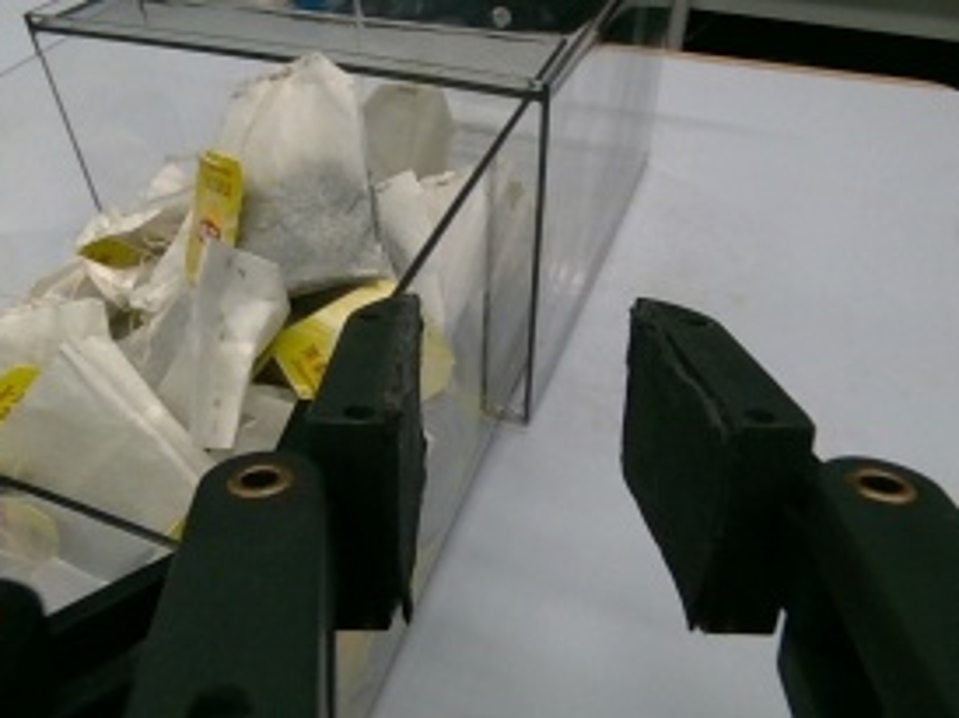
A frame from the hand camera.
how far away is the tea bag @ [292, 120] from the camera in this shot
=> That's 18 centimetres.
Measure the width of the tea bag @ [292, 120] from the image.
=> 3 centimetres wide.
